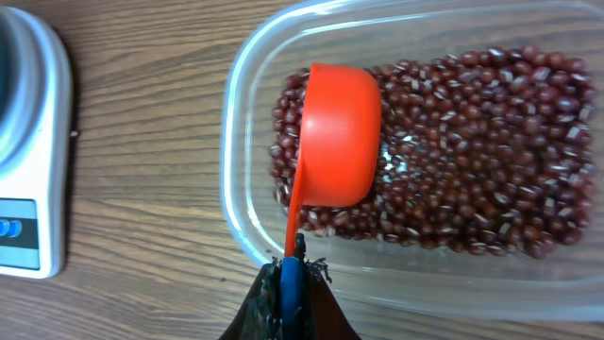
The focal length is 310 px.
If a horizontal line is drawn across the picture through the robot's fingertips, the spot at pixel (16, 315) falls below it.
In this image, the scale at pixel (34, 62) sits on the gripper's left.
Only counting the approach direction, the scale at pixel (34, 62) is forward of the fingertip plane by 16.8 cm.
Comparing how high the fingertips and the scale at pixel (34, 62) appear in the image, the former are lower.
